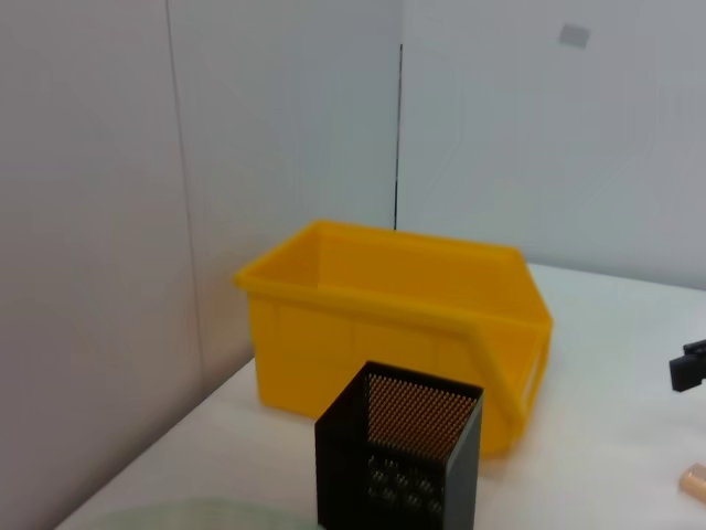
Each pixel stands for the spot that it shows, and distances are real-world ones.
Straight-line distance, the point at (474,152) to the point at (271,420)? Approximately 44.4 cm
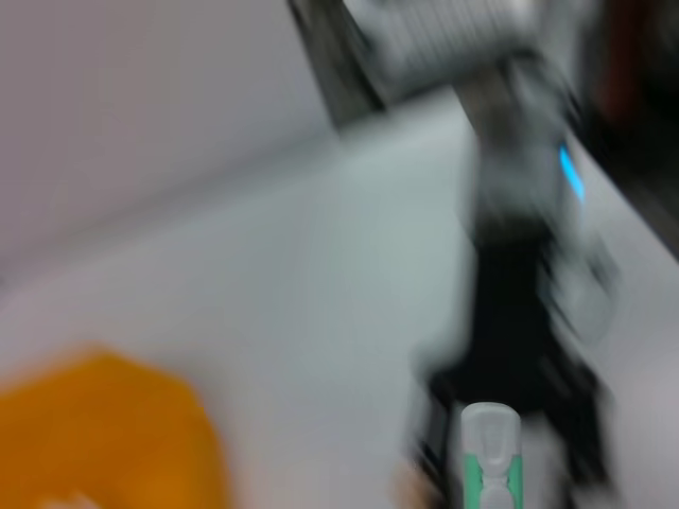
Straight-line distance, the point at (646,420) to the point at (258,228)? Approximately 40.2 cm
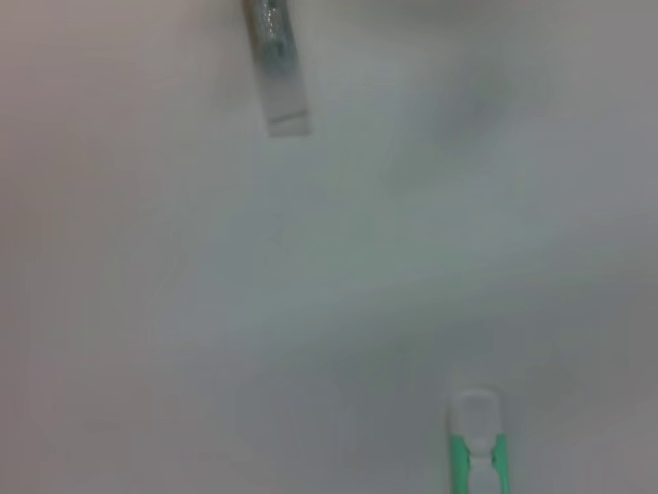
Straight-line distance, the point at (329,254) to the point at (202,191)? Approximately 4.7 cm
